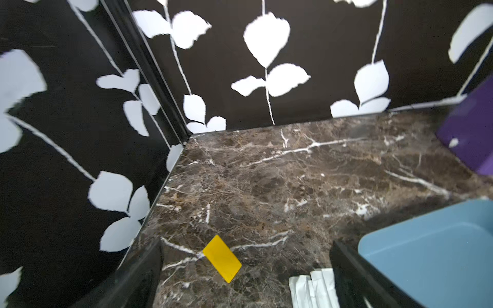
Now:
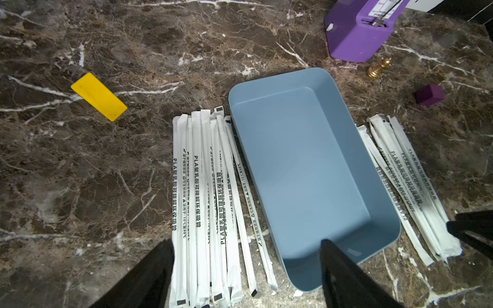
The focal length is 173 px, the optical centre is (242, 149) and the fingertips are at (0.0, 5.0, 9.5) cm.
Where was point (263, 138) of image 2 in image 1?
out of view
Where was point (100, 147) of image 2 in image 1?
out of view
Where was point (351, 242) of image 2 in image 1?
out of view
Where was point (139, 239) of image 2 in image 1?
out of view
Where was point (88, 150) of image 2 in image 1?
out of view
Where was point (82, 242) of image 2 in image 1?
out of view
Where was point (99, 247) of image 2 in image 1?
out of view
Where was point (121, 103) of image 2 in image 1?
[237, 260]
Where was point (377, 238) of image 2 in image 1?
out of view
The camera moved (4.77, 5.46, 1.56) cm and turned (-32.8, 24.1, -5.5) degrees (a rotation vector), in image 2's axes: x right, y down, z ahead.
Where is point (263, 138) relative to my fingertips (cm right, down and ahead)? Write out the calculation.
Same point in image 1: out of view, so can't triangulate
Estimated depth ≈ 28.0 cm
Right of the camera ≈ 3.4 cm
Down from the camera ≈ -1.6 cm
Offset = (right, down, depth) - fingertips = (3.4, -1.6, 28.0) - (0.0, 5.0, 9.5) = (3.4, -6.6, 18.5) cm
Between the fingers? no
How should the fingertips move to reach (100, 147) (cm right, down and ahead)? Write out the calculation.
Same point in image 1: out of view, so can't triangulate
Estimated depth ≈ 24.1 cm
Right of the camera = (x - centre x) · depth / focal length = (100 - 242) · 24.1 / 173 = -19.8 cm
Down from the camera = (y - centre y) · depth / focal length = (147 - 149) · 24.1 / 173 = -0.3 cm
Offset = (right, down, depth) - fingertips = (-19.8, -0.3, 24.1) - (0.0, 5.0, 9.5) = (-19.8, -5.3, 14.6) cm
Between the fingers? no
